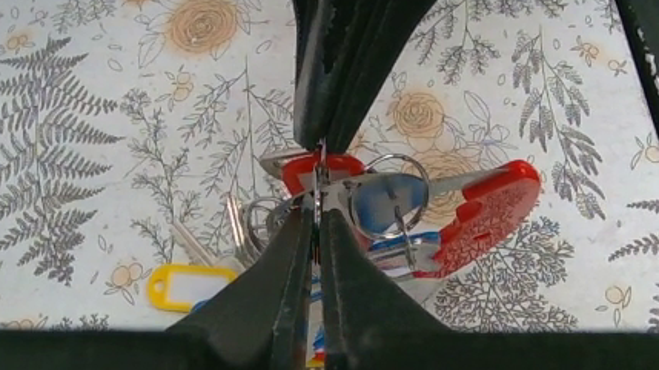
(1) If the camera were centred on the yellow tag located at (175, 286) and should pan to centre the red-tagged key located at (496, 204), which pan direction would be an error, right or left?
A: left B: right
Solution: A
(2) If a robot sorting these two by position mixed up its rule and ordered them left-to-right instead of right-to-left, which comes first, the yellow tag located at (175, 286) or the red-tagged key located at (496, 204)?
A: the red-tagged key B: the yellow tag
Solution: B
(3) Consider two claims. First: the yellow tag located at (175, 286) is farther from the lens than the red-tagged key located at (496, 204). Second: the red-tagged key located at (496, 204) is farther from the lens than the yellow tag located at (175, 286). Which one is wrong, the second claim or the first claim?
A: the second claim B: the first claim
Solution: A
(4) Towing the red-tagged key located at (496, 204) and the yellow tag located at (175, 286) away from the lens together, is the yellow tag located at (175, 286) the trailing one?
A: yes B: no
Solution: B
